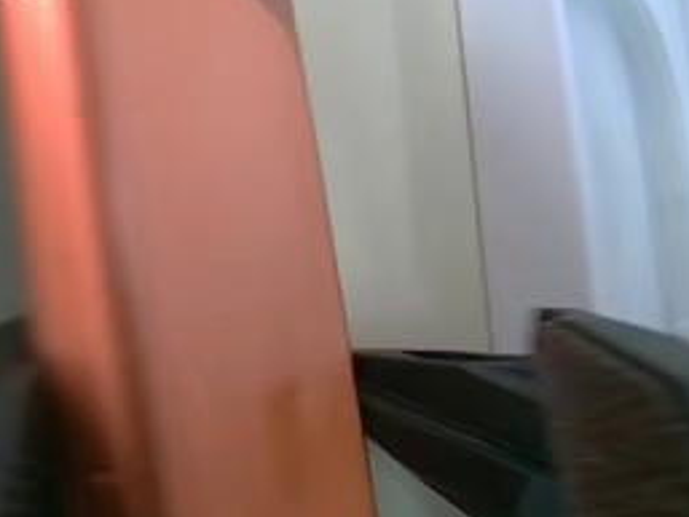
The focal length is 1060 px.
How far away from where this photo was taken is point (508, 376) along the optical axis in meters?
0.15

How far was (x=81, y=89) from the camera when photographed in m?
0.09

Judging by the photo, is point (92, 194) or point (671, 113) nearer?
point (92, 194)

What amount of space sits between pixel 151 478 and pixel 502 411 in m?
0.08

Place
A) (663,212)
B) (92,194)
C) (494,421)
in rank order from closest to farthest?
1. (92,194)
2. (494,421)
3. (663,212)

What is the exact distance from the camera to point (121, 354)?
0.270 ft

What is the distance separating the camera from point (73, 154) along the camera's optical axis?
0.278 feet

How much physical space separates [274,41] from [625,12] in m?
0.15

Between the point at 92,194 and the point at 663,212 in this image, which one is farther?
the point at 663,212

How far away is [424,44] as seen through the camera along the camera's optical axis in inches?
8.49

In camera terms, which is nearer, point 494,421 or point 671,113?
point 494,421

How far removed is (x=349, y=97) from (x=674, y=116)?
12.2 cm

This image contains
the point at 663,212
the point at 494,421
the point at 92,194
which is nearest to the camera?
the point at 92,194

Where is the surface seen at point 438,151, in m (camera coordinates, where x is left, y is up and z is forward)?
(-0.018, 0.021, 0.213)

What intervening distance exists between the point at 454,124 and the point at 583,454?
0.13 m

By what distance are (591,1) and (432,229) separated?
9.3 cm

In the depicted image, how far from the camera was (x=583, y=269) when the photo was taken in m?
0.20

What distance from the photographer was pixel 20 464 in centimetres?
7.0

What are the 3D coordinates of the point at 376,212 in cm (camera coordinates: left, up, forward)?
(-0.5, 0.8, 19.4)

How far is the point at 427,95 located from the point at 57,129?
0.14 metres

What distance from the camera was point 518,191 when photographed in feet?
0.69

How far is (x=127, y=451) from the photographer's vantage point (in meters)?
0.08

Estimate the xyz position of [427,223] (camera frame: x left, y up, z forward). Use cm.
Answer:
(-1.5, 0.7, 20.6)
